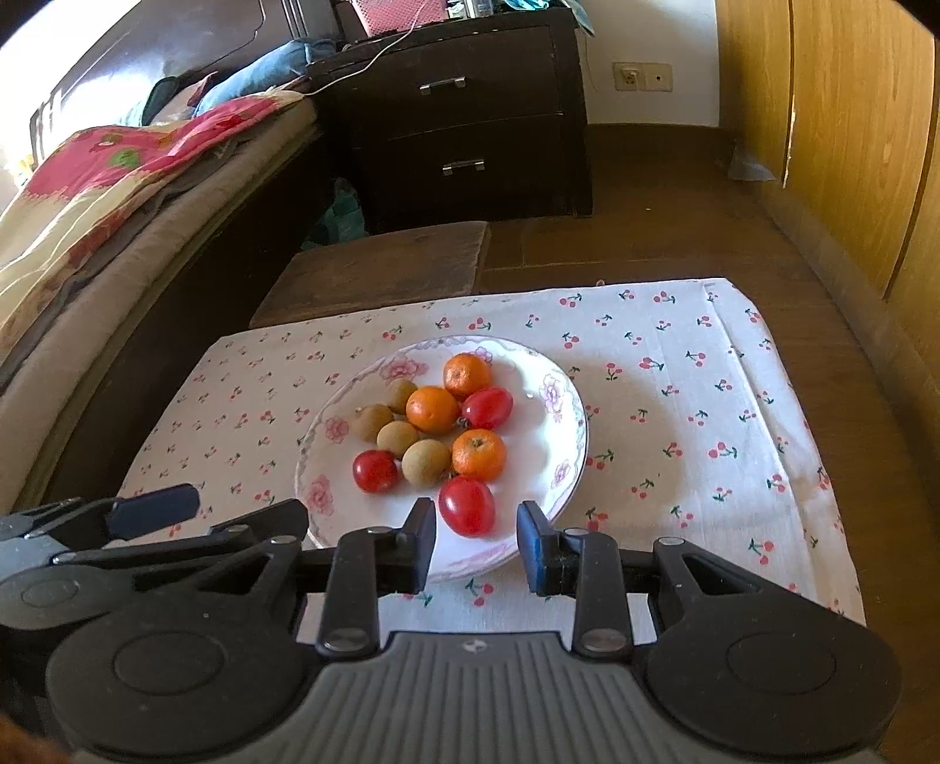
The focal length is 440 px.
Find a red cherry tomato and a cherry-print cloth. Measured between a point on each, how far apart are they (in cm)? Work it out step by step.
Red cherry tomato: pixel (373, 468), depth: about 26.6 cm
Cherry-print cloth: pixel (703, 449), depth: about 24.9 cm
Gap across the image: about 20.8 cm
Depth gap = 26.6 - 24.9 = 1.7 cm
Straight-line distance = sqrt(gap across the image^2 + depth gap^2) = sqrt(20.8^2 + 1.7^2) = 20.9 cm
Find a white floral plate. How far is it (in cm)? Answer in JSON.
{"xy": [543, 434], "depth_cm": 27.4}
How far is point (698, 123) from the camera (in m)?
0.986
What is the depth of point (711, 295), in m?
0.331
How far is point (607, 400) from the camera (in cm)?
29.4
